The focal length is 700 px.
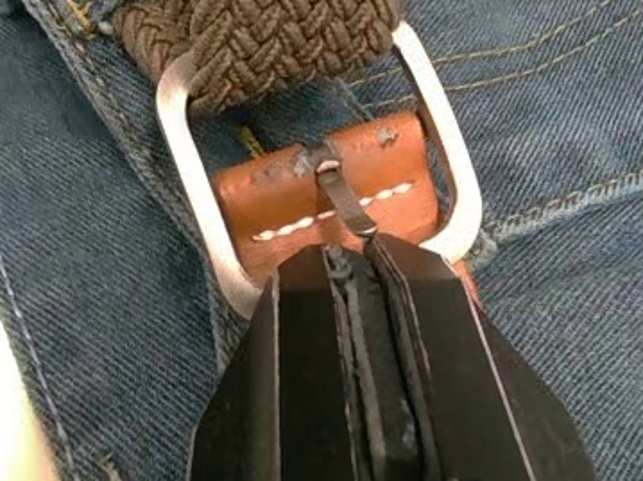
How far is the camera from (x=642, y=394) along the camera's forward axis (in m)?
0.114

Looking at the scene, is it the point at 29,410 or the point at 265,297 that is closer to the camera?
the point at 265,297

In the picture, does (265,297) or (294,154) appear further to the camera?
(294,154)

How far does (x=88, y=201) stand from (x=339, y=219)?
55mm

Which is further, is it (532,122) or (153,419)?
(532,122)

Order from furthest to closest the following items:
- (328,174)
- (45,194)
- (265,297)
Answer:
1. (45,194)
2. (328,174)
3. (265,297)

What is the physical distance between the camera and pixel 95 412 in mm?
117

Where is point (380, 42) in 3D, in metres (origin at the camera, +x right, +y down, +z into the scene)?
(0.010, -0.032, 0.114)

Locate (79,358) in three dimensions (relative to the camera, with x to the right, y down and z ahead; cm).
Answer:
(-4.1, 2.0, 12.0)

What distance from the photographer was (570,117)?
14.6 cm

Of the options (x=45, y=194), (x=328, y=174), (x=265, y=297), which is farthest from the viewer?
(x=45, y=194)

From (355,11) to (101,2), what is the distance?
0.158ft

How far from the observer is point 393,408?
6.4 centimetres

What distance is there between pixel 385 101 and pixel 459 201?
3.9cm

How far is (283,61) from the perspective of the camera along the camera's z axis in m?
0.112

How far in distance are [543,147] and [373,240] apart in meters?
0.064

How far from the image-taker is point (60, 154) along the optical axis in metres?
0.142

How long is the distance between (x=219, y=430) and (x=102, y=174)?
88 mm

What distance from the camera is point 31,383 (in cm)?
12.2

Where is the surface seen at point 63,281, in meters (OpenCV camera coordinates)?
(-0.046, 0.007, 0.127)

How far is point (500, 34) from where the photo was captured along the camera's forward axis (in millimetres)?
158

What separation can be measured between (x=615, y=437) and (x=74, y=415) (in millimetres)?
87

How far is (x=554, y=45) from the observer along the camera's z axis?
6.20 inches
